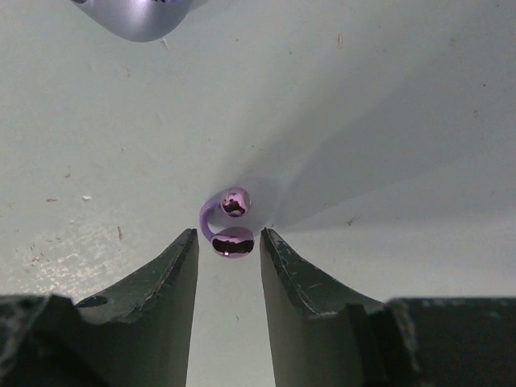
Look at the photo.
### Measure how far the purple earbud at (233, 243) is from the gripper's fingertips.
About 0.2 inches.

